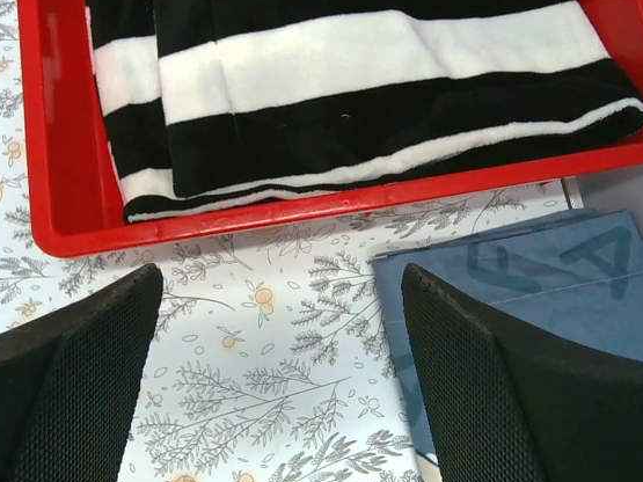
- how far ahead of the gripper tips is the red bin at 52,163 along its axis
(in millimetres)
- 125 mm
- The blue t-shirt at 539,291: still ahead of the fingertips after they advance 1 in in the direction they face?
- Yes
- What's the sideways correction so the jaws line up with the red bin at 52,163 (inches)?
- 5.7 in to the left
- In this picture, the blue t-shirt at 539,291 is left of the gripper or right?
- Right
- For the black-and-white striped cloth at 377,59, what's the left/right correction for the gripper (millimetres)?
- 68 mm to the right
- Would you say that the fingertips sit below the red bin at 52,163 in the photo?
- Yes
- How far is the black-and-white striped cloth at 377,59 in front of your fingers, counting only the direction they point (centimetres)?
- 21.9 cm
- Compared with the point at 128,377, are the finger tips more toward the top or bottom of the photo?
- Top
